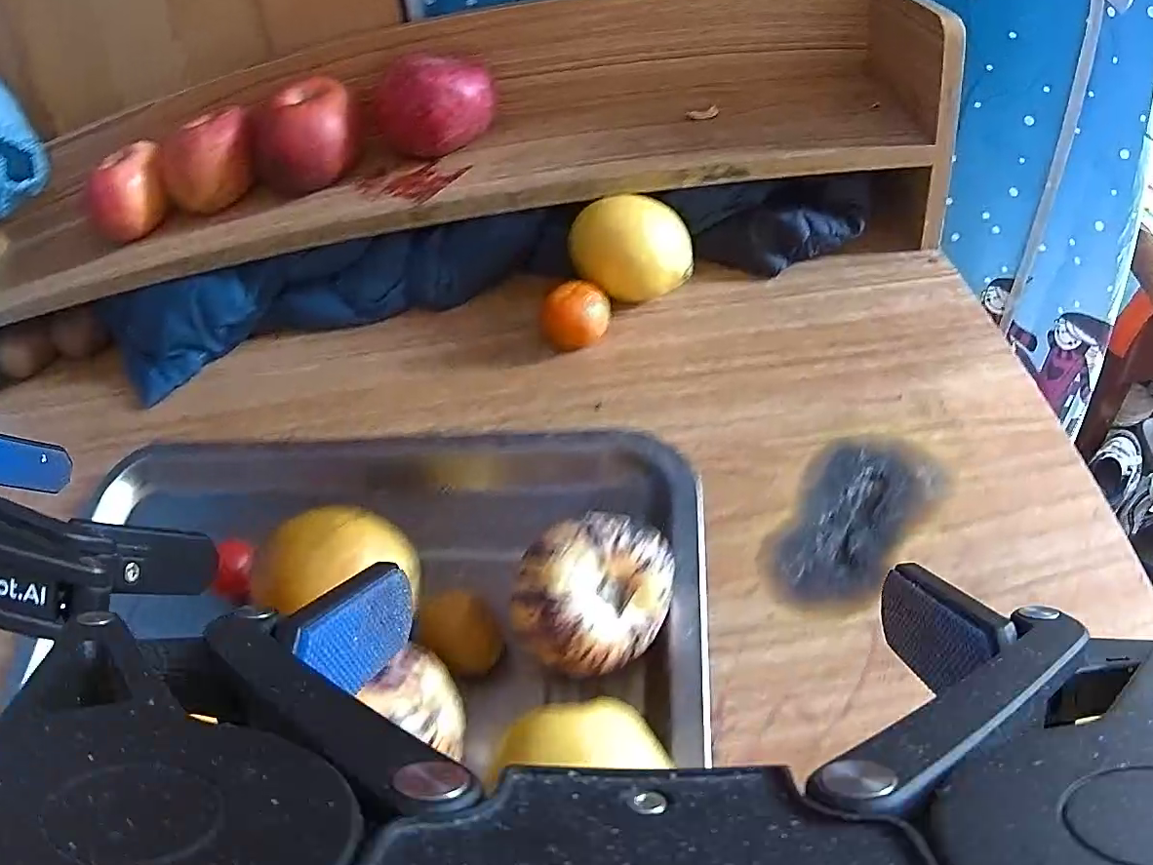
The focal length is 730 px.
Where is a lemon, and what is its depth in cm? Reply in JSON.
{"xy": [629, 243], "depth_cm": 35.6}
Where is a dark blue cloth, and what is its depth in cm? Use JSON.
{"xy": [175, 327], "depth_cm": 36.7}
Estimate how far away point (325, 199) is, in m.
0.37
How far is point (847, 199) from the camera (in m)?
0.38
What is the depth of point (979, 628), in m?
0.10
